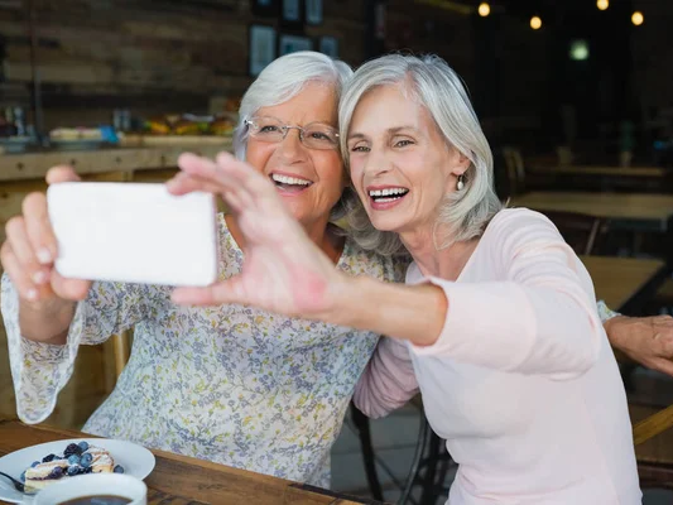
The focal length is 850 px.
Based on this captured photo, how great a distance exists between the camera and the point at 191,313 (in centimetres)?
158

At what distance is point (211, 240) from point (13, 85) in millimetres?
4396

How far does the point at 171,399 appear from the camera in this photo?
5.27 feet

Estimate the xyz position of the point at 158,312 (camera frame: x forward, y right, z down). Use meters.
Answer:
(1.60, -0.33, 0.11)

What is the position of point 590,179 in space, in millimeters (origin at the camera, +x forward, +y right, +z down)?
(7566, 2265, -648)

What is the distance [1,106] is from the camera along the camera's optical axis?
4647mm

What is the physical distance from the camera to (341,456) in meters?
3.46

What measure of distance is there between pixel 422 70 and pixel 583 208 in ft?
11.3

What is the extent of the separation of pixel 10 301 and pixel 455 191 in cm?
77

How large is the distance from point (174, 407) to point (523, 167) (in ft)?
19.9

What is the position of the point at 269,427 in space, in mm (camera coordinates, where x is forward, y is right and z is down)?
(1588, -125, 326)

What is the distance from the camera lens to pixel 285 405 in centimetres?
160

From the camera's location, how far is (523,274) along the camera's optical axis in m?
1.11

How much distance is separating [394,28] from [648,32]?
221 inches

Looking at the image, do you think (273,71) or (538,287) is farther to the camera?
(273,71)

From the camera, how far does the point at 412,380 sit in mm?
1680

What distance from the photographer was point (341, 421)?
66.2 inches

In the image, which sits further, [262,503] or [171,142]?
[171,142]

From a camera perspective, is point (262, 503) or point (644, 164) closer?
point (262, 503)

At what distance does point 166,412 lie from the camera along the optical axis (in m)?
1.60

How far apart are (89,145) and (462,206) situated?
2.43 meters

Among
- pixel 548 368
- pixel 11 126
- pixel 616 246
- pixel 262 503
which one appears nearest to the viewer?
pixel 548 368

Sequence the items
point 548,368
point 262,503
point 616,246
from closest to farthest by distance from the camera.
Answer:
1. point 548,368
2. point 262,503
3. point 616,246
